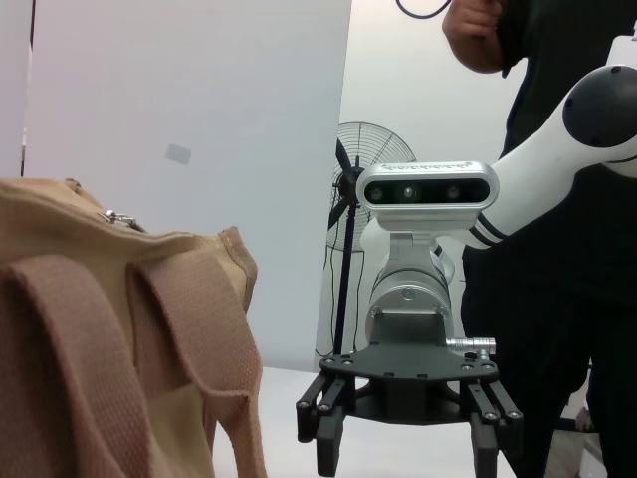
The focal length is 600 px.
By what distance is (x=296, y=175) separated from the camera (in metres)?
0.810

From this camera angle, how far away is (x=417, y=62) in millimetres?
2380

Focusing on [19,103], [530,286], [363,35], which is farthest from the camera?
[363,35]

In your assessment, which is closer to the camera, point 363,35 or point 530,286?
point 530,286

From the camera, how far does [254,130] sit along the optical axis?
2.624 ft

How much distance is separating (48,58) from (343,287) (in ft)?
4.553

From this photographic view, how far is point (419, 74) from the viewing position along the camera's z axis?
2.387 meters

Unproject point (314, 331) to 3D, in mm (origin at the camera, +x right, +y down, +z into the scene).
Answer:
(3, 125, 847)

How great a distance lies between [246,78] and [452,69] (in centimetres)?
176.9

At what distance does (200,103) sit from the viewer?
796 mm

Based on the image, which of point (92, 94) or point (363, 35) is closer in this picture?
point (92, 94)

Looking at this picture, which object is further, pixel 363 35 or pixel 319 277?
pixel 363 35

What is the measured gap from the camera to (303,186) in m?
0.812

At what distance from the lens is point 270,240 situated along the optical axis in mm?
822

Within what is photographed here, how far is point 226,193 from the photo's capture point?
2.662 feet

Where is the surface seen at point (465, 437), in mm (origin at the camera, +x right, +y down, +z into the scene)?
(163, 209, 651)

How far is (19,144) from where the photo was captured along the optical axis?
2.608ft

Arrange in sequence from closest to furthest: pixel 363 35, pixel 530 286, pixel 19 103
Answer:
pixel 19 103 → pixel 530 286 → pixel 363 35

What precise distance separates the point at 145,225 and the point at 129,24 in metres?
0.260

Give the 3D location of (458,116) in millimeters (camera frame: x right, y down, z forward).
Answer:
(578, -497, 2405)

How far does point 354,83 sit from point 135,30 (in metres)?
1.697

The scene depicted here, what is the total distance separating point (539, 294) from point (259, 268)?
0.415m

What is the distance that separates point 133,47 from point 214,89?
4.54 inches
